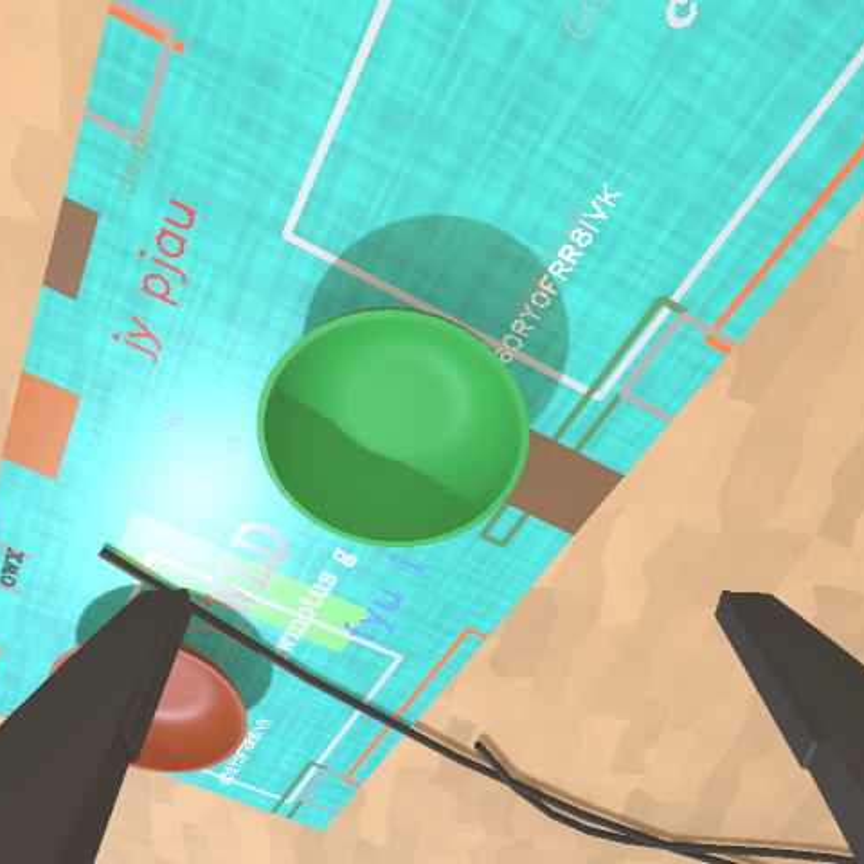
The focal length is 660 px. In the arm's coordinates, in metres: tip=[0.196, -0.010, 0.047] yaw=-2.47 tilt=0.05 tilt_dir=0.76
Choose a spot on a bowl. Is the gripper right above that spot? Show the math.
Bowl: pixel (393, 427)
Spot straight below the gripper: (446, 328)
Error right in the image ~ -0.022 m
Error up in the image ~ -0.053 m
Image right, in the arm's axes = (cos(yaw), sin(yaw)) = (cos(-2.47), sin(-2.47)) = (-0.783, -0.622)
Image up, in the arm's axes = (-sin(yaw), cos(yaw)) = (0.622, -0.783)
Move = error right * image right + error up * image up = -0.022 * (-0.783, -0.622) + (-0.053) * (0.622, -0.783) = (-0.016, 0.055) m
Goal = tip + move = (0.196, -0.010) + (-0.016, 0.055) = (0.180, 0.045) m
Length of the move = sqrt((-0.016)**2 + 0.055**2) = 0.057 m
Lined up (within 0.02 m)? 0.057 >= 0.02, so no
